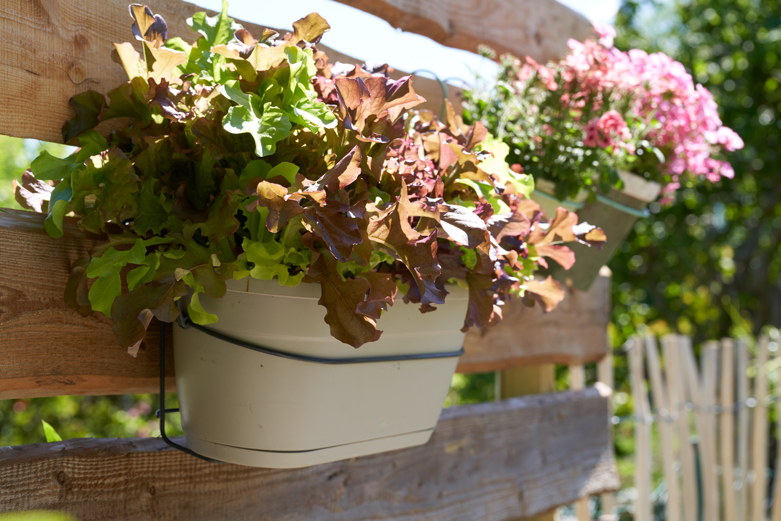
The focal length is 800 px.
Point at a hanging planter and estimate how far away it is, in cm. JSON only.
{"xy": [311, 378], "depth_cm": 83.1}
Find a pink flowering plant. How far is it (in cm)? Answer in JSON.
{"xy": [604, 119], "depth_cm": 104.3}
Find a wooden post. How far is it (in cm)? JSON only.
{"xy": [527, 380], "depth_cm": 148.4}
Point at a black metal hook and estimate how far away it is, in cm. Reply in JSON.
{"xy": [164, 411], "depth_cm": 90.0}
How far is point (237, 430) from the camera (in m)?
0.839
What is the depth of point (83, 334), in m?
0.879
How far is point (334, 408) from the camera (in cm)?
85.5
